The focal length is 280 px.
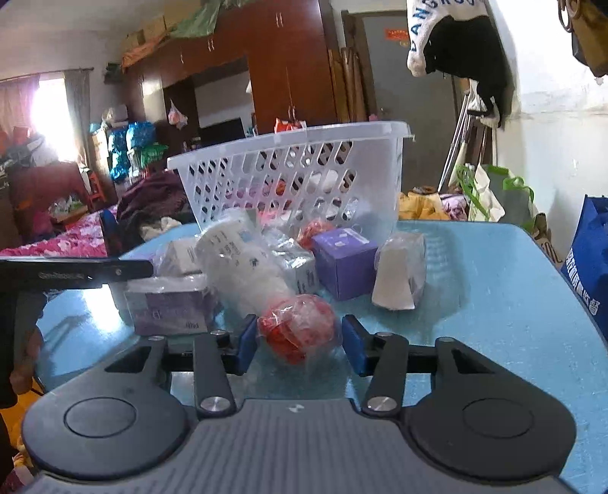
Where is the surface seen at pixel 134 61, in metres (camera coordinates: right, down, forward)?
(-2.128, -2.470, 2.526)

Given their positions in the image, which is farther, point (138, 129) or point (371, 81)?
point (138, 129)

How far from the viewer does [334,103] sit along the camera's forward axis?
217.6 cm

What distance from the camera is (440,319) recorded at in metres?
0.173

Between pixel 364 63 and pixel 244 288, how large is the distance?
112.58 inches

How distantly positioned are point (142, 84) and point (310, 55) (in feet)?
7.184

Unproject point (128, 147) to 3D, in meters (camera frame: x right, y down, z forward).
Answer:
(-1.996, -1.241, 2.678)

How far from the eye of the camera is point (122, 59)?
2.561m

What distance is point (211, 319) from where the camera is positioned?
19.1 centimetres

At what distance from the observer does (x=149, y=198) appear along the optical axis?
1283 millimetres

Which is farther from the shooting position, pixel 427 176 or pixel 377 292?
pixel 427 176

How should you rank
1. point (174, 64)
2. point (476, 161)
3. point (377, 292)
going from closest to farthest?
point (377, 292) < point (476, 161) < point (174, 64)

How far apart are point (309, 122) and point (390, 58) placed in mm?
1020

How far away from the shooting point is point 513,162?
978 mm

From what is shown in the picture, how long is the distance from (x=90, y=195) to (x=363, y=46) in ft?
11.321

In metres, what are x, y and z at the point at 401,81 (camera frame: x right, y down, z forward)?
(0.921, -1.598, 2.148)

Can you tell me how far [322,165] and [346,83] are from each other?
262.0cm

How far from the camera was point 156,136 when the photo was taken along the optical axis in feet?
9.497

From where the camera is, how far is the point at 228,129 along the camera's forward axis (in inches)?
112.13

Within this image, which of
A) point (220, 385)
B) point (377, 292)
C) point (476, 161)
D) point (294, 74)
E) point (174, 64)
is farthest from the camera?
point (174, 64)

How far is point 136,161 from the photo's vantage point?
2691 millimetres

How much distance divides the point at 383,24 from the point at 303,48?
83.5 cm

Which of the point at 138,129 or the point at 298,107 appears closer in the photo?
the point at 298,107
